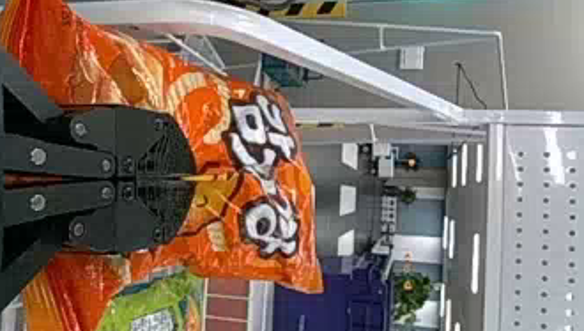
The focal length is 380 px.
How far is pixel column 333, row 69 to pixel column 374, row 307, in feet?
2.8 ft
depth of pixel column 374, row 307
(Unit: feet)
3.3 ft
How far off is pixel column 333, row 69 from whoever took this picture, in feet?
1.0 ft
What distance is pixel column 524, row 57 from the camera at, in feet?
6.4 ft
depth of pixel column 391, row 15
(Unit: feet)
7.3 ft
Please tell me the depth of pixel column 409, row 285 as seen from the camera. (Unit: feet)
24.0 ft
